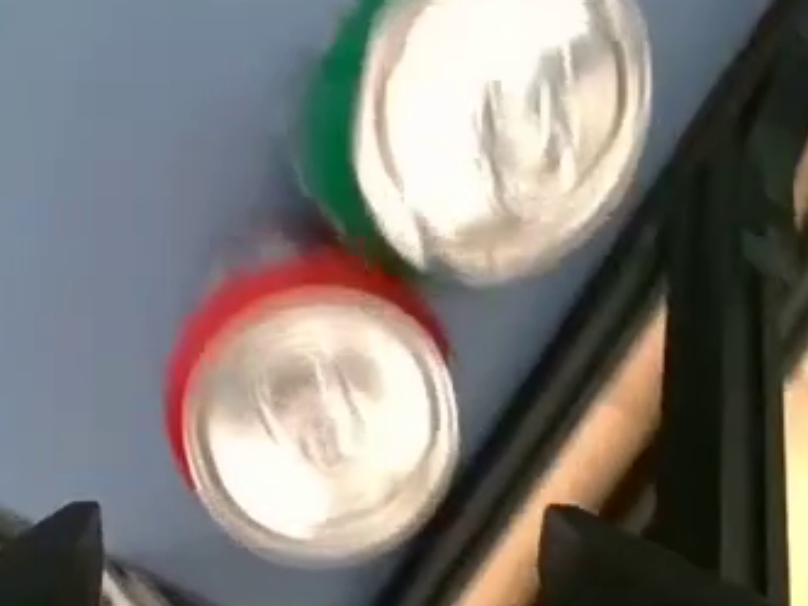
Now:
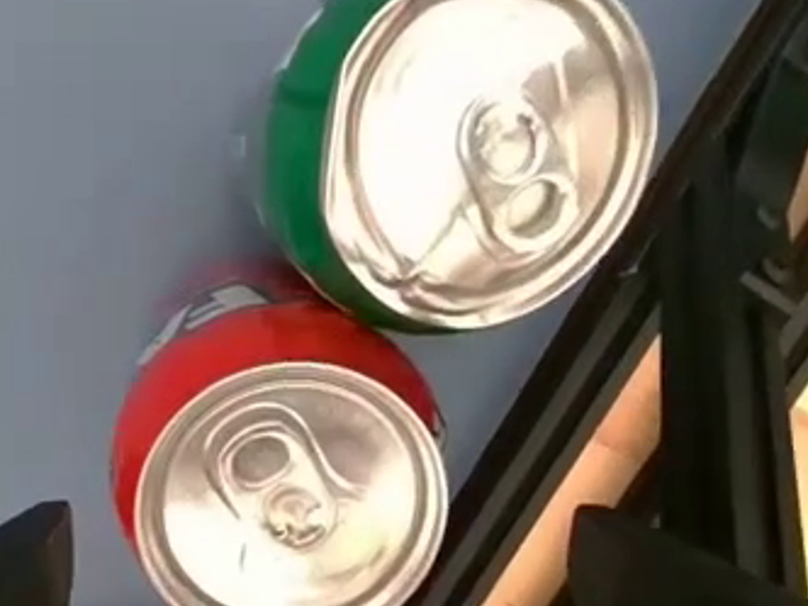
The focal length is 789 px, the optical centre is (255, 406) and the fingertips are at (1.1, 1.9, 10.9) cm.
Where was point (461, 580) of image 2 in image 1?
[475, 527]
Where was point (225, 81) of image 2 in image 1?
[261, 63]
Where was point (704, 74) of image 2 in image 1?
[722, 53]
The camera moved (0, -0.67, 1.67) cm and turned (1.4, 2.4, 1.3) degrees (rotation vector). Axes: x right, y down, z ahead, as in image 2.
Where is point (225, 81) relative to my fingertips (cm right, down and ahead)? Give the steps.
In image 1: (261, 63)
Lens distortion: small
With the camera's turn undone = (261, 63) rotated by (-1.4, -2.4, -1.3) degrees = (221, 86)
Parallax in y = 86 − 81 = 5 px, too small to triangulate
Estimated depth ≈ 18.9 cm
Right of the camera = (x − centre x) × depth ÷ focal length = (225 − 255) × 18.9 ÷ 789 = -0.7 cm
Down from the camera = (y − centre y) × depth ÷ focal length = (81 − 406) × 18.9 ÷ 789 = -7.8 cm
Offset = (right, down, depth) − fingertips = (-0.7, -7.8, 18.9) − (1.1, 1.9, 10.9) = (-1.8, -9.7, 8.0) cm
Between the fingers? no
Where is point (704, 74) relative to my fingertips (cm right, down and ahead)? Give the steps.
In image 1: (722, 53)
Lens distortion: small
With the camera's turn undone = (722, 53) rotated by (-1.4, -2.4, -1.3) degrees = (666, 74)
Parallax in x = 666 − 704 = -38 px
Pixels from centre = 666 − 255 = 411 px
Depth = (focal length × move right − pixels from centre × move ahead) ÷ parallax = (789 × 0 − 411 × 1.67) ÷ (-38) = (0 − 686.37) ÷ (-38) = -686.37 ÷ (-38) = 18.1 cm
Right of the camera ≈ 10.5 cm
Down from the camera ≈ -7.7 cm
Offset = (right, down, depth) − fingertips = (10.5, -7.7, 18.1) − (1.1, 1.9, 10.9) = (9.4, -9.6, 7.2) cm
Between the fingers? no
